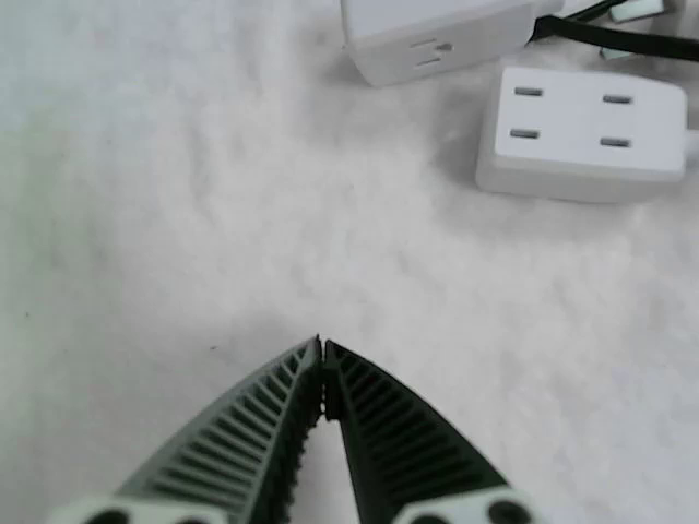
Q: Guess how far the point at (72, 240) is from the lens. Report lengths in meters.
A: about 0.150m
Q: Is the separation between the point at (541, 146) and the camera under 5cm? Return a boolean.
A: false
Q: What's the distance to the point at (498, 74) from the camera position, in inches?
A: about 5.1in
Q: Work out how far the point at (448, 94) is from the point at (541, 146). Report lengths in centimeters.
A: about 3.6cm
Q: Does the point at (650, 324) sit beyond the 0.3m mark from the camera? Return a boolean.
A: false
